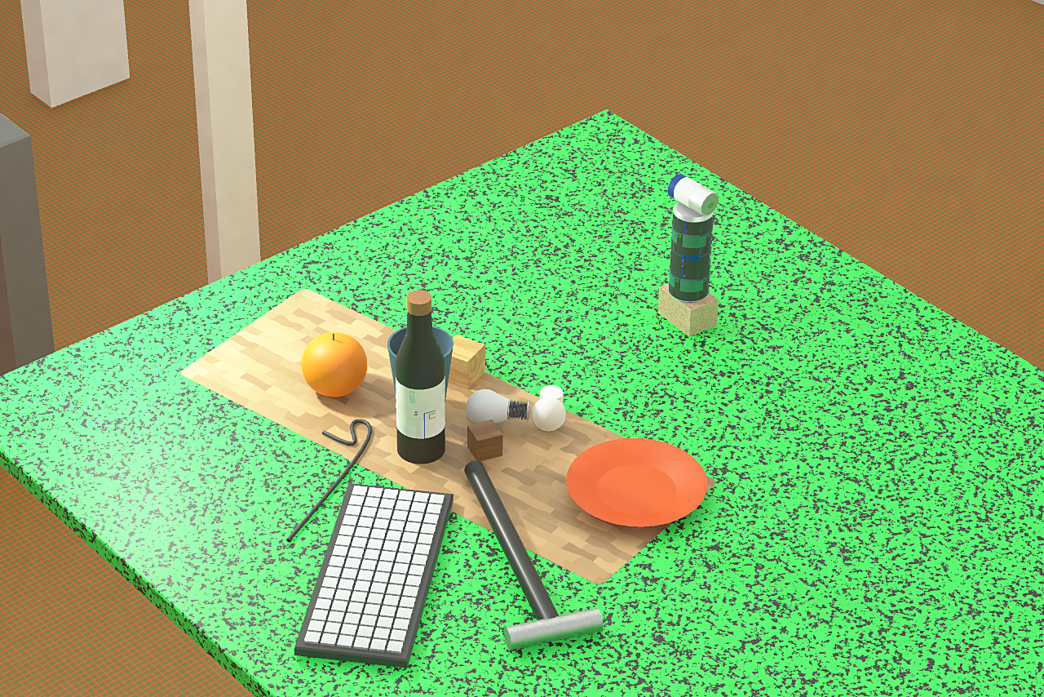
dist the point at (510, 546) to the battery seen at (692, 194)	0.57 meters
distance from camera to the battery seen at (692, 194)	3.46 meters
closest between the ball seen at (548, 414) and the point at (195, 221)	The ball seen at (548, 414)
straight-line distance the ball seen at (548, 414) to the bottle seen at (420, 386)	0.19 meters
Euclidean distance the point at (195, 221) to the point at (518, 404)	2.17 meters
